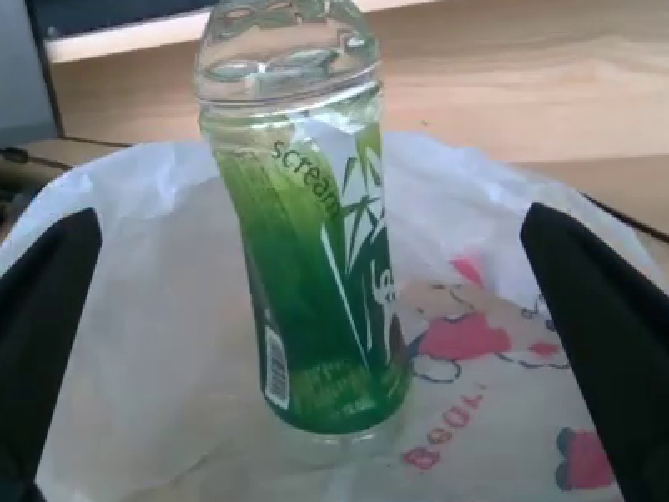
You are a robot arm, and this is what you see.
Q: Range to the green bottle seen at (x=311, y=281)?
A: Roughly 20.7 cm.
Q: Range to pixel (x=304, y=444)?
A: Roughly 26.5 cm.
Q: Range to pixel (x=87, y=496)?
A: Roughly 21.3 cm.
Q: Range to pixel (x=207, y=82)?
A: Roughly 17.4 cm.
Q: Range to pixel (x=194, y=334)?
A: Roughly 28.5 cm.
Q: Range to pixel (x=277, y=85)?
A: Roughly 17.1 cm.
